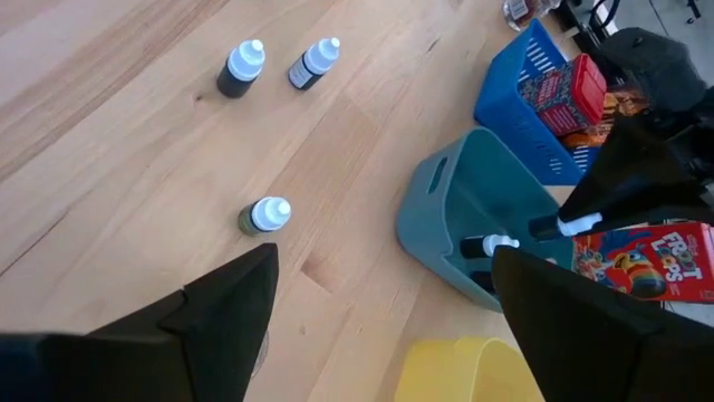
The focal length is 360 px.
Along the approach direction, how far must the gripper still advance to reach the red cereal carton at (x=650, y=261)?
~218 mm.
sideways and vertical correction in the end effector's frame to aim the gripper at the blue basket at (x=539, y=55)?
186 mm right / 64 mm up.
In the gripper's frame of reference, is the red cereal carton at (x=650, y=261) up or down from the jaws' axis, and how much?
129 mm down.
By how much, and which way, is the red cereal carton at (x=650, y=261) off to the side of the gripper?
284 mm right.
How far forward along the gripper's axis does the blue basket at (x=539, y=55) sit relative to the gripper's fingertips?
~318 mm.
